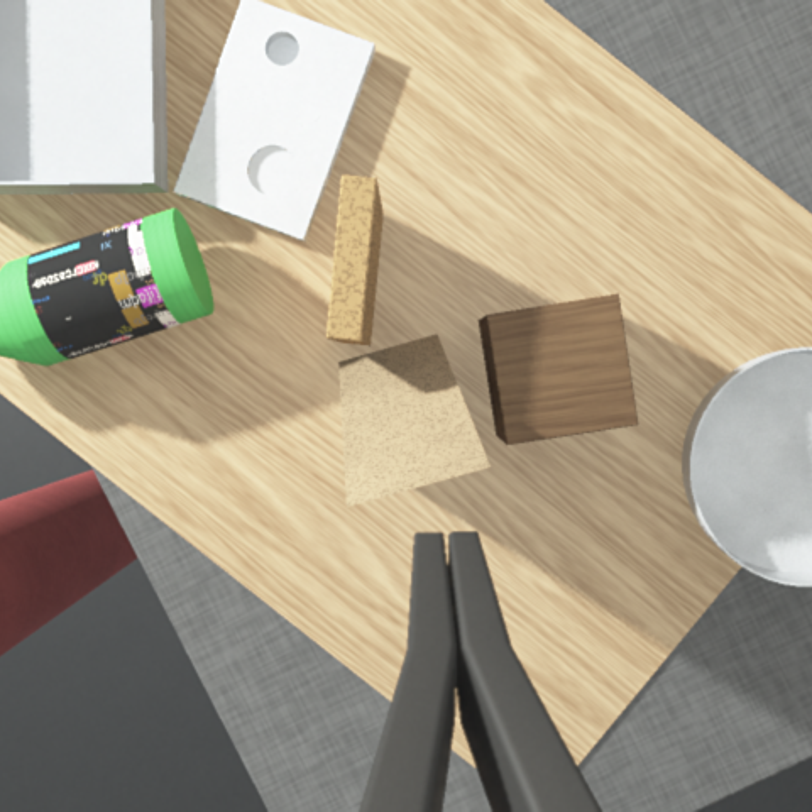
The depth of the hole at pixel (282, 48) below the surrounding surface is 0.9 centimetres.
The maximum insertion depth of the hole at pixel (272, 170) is 0.3 centimetres.
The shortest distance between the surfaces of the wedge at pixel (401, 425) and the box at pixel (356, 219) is 0.3 centimetres.
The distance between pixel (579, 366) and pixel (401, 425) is 9.1 centimetres.
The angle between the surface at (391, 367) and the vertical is 18°.
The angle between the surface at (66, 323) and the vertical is 60°.
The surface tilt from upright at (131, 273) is 89°.
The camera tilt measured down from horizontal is 87°.
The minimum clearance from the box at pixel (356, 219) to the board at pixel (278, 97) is 1.8 centimetres.
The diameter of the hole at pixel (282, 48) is 1.7 centimetres.
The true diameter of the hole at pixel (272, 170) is 2.5 centimetres.
